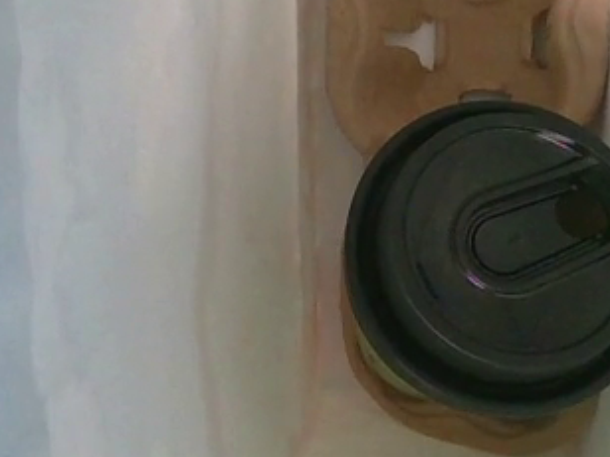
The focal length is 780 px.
more distant of the paper bag at pixel <139, 238> / point <12, 266> - the paper bag at pixel <139, 238>
est. distance point <220, 220> to the brown pulp carrier at pixel <464, 2> - 15.3 cm
estimated depth of the brown pulp carrier at pixel <464, 2> - 31.3 cm
closer: point <220, 220> or point <149, 230> - point <149, 230>
spatial distance the takeout coffee at pixel <504, 256> to the paper bag at pixel <139, 238> - 9.1 cm
distance camera to the takeout coffee at pixel <504, 256> - 19.9 cm
